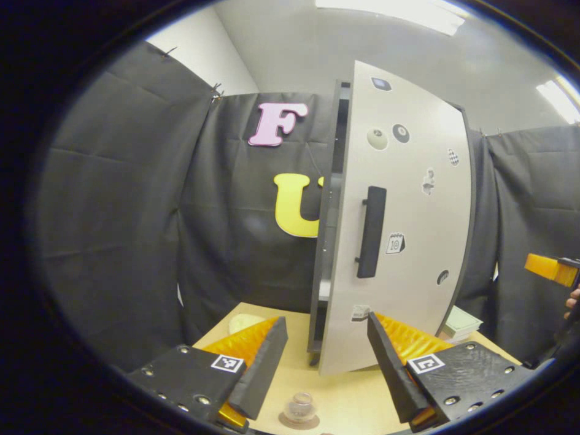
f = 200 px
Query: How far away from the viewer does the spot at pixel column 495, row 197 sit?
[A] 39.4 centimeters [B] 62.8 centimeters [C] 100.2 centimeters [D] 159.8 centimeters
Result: [B] 62.8 centimeters
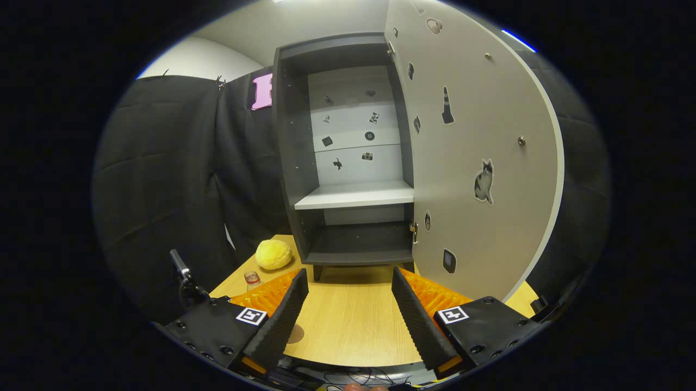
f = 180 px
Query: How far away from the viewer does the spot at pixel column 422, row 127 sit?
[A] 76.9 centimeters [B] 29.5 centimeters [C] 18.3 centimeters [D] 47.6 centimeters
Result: [B] 29.5 centimeters
